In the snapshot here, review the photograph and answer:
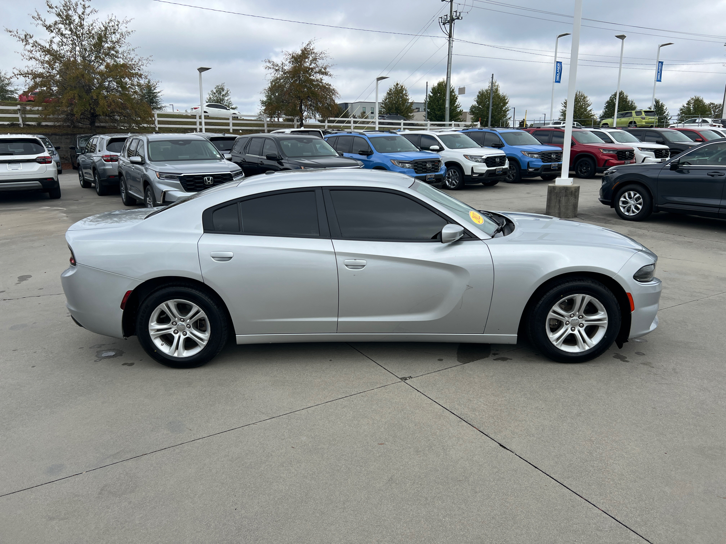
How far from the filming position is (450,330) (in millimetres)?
4371

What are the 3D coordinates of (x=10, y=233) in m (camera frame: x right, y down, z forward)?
(-6.54, -0.72, 10.34)

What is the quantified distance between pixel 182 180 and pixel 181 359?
6834mm

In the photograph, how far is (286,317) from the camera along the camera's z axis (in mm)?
4336

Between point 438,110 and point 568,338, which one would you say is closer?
point 568,338

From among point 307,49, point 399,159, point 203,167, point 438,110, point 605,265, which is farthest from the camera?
point 438,110

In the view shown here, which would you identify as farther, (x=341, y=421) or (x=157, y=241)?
(x=157, y=241)

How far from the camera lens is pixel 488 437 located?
3.43 m

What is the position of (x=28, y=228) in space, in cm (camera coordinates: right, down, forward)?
(-650, -85, 1082)

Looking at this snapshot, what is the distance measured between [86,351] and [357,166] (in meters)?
8.98

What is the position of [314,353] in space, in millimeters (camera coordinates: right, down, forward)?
(-412, 695, 4746)

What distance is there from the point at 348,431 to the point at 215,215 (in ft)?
6.60

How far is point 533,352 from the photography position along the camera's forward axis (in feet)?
15.5

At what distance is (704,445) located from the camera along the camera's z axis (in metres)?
3.32

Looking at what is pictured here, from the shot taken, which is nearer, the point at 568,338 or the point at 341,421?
the point at 341,421

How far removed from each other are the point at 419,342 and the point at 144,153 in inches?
353

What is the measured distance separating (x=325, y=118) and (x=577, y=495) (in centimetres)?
3700

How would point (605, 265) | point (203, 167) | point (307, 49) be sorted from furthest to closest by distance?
1. point (307, 49)
2. point (203, 167)
3. point (605, 265)

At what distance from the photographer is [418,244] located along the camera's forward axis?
4328 millimetres

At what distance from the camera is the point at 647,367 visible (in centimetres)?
445

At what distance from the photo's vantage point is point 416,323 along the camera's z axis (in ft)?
14.2

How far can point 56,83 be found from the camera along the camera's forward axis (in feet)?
89.7

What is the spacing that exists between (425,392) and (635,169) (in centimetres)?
901
